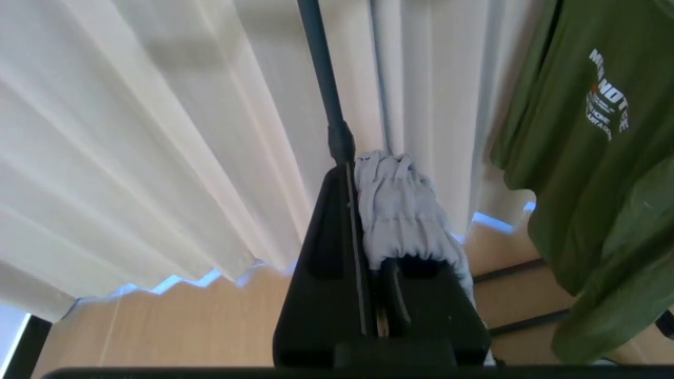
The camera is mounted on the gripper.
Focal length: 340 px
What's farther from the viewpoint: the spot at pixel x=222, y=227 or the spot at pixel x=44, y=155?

spot at pixel x=222, y=227

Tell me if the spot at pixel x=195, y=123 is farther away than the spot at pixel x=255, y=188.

no

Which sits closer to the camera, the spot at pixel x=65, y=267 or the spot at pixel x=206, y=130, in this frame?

spot at pixel x=206, y=130

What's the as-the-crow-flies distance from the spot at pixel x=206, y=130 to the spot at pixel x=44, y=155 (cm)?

32.3

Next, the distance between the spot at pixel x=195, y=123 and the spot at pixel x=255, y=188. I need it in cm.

24.8

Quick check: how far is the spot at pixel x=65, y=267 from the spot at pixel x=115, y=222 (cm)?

39.8

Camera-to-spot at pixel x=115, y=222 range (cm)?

89.4

